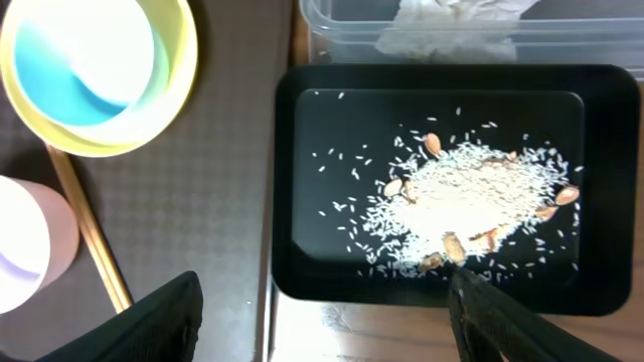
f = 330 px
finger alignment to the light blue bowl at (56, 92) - left 23.0 centimetres, up 2.4 centimetres
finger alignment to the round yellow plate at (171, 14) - left 13.3 centimetres, up 8.5 centimetres
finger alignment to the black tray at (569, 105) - right 21.2 centimetres, up 1.4 centimetres
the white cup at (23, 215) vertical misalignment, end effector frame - down 9.0 centimetres
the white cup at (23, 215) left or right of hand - left
